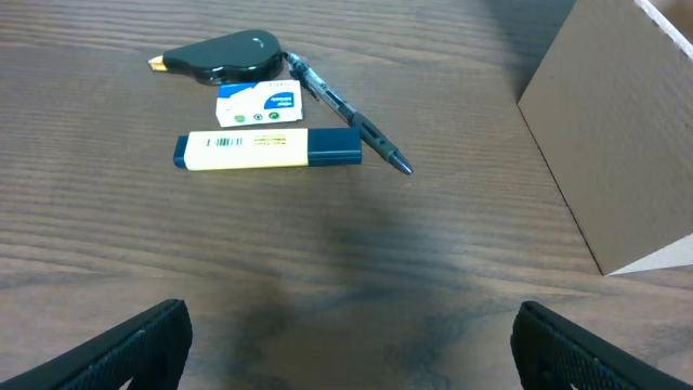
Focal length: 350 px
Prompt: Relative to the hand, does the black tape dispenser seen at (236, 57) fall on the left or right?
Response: left

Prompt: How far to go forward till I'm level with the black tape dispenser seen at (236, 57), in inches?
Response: 7.9 in

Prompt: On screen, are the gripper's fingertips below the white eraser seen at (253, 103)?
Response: yes

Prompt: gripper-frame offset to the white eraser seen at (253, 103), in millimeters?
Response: 63 mm to the left / 25 mm up / 165 mm forward

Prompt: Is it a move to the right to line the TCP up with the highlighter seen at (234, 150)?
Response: no

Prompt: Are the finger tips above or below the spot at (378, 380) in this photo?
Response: above

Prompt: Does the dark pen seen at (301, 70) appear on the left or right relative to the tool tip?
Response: left

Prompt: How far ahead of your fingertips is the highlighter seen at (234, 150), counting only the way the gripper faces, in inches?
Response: 5.3 in

